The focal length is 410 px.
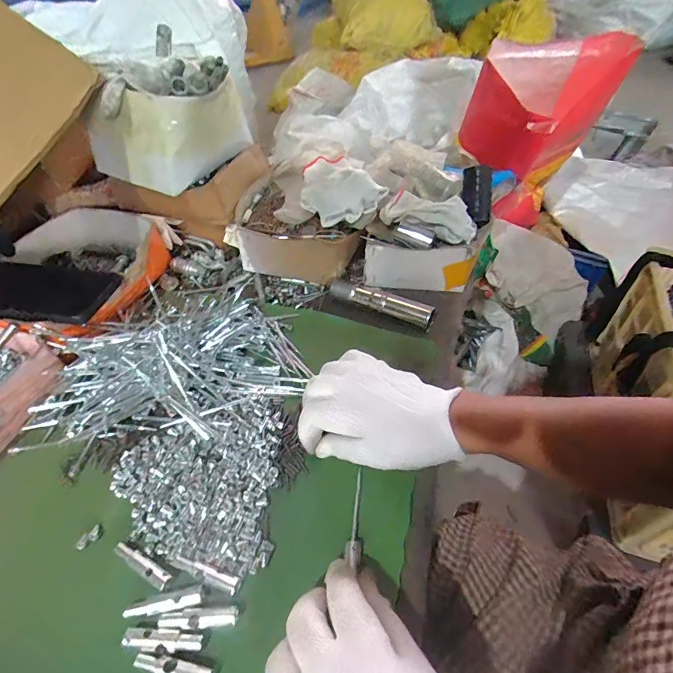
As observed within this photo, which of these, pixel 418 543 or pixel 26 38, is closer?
pixel 418 543

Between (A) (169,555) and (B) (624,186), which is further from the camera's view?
(B) (624,186)

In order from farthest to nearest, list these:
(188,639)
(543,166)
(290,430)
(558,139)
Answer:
(543,166) → (558,139) → (290,430) → (188,639)

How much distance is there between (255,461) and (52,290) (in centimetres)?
34.5

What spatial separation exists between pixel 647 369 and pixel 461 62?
3.283 feet

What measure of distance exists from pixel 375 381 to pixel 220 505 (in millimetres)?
154

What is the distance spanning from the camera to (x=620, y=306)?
30.68 inches

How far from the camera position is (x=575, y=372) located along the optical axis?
3.256ft

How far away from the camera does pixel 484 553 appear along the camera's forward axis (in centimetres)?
40.4

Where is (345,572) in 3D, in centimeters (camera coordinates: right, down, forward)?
(0.6, 15.4, 26.7)

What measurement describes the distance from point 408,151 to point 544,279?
0.633 metres

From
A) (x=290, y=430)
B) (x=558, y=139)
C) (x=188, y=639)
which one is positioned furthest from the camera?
(x=558, y=139)

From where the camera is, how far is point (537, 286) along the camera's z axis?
39.57 inches

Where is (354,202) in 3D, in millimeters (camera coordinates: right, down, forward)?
(20, -151, 465)

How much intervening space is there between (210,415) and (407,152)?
0.413 m

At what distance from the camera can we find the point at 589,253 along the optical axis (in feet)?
3.501

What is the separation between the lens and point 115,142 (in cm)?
44.4

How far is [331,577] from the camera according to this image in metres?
0.257

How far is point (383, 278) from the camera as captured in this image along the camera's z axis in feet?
1.624

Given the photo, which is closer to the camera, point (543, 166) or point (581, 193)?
point (543, 166)

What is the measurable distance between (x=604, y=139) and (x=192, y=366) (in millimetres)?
1889

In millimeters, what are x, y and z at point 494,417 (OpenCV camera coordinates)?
(120, 62, 313)

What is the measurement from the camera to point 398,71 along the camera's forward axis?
1026 mm
